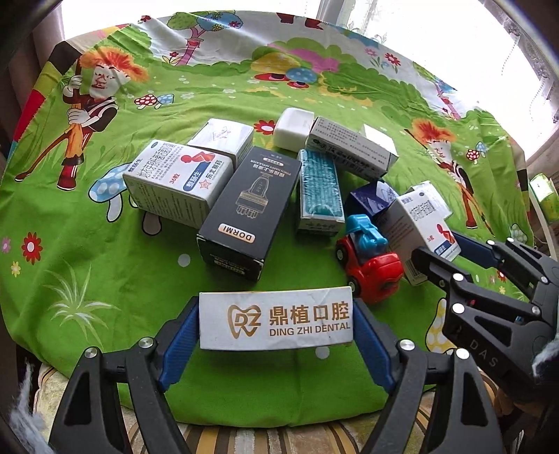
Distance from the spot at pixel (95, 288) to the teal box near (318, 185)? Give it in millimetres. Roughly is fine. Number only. 183
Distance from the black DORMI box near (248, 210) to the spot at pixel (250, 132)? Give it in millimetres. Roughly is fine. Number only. 73
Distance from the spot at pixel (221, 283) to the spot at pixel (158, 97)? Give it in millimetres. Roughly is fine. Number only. 292
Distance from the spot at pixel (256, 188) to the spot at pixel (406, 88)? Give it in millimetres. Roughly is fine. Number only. 476
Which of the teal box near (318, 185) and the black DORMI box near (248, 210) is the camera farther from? teal box
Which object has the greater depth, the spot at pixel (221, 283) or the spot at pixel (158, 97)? spot at pixel (158, 97)
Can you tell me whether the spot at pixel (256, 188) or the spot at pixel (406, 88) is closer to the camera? spot at pixel (256, 188)
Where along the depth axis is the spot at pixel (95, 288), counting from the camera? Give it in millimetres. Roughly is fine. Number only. 113
